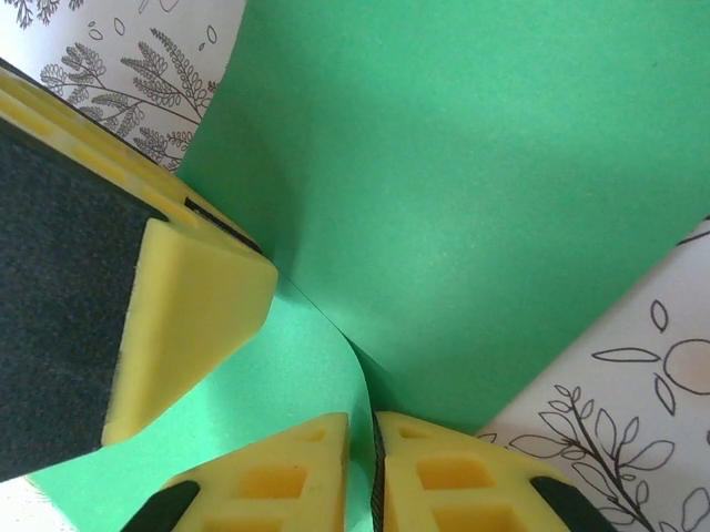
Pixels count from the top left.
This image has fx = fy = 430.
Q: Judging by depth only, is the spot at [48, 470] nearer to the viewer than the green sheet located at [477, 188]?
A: nope
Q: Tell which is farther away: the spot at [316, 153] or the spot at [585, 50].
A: the spot at [316, 153]
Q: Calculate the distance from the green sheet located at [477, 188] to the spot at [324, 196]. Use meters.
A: 0.032 m
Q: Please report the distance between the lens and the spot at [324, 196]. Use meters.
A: 0.093 m
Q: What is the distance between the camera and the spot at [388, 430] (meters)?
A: 0.079 m
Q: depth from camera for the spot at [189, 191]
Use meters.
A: 0.098 m
